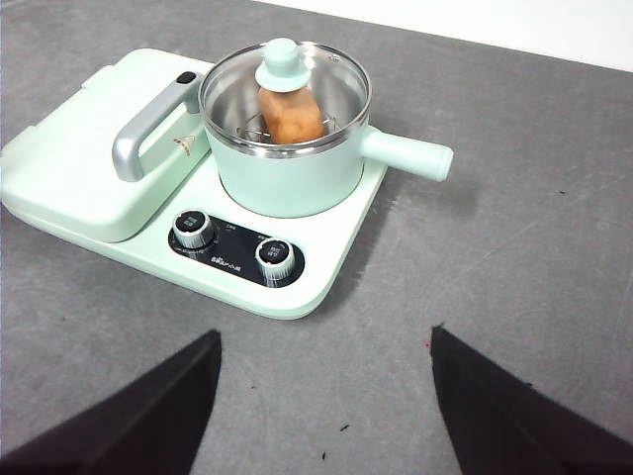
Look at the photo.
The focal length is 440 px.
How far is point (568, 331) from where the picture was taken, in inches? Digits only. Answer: 16.4
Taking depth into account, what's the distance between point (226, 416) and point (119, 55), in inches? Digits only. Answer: 23.2
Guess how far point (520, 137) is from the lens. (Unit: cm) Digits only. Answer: 57.8
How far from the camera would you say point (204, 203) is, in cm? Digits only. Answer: 44.2
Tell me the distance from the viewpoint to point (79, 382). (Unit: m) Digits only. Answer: 0.392
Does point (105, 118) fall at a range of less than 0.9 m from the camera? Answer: yes
